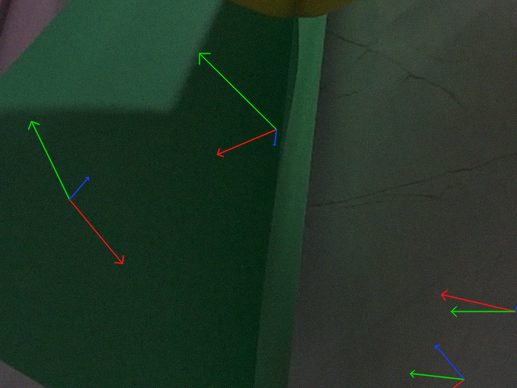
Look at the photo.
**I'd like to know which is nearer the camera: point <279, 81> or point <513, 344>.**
Point <513, 344>.

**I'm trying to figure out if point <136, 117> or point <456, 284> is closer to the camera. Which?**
Point <456, 284>.

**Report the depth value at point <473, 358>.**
About 3.3 inches.

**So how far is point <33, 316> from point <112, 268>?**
About 0.7 inches.

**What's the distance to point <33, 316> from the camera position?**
About 4.3 inches.

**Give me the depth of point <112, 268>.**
About 4.3 inches.

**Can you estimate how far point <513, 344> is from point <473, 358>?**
About 0.3 inches.

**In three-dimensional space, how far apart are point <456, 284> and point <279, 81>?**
About 2.3 inches.

